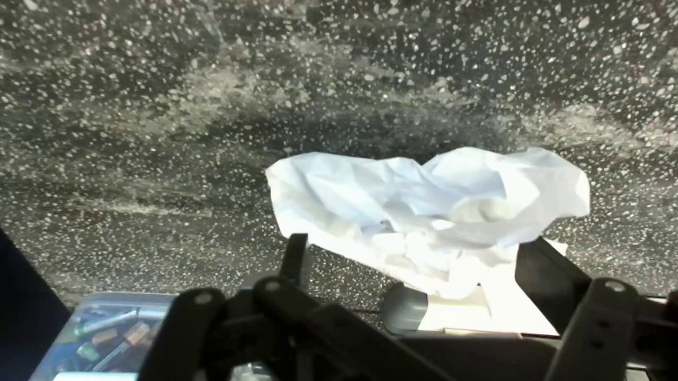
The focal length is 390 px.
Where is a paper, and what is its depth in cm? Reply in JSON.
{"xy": [422, 225], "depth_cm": 16.5}
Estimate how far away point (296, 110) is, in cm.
18.4
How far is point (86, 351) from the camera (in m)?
0.274
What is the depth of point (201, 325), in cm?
9.6
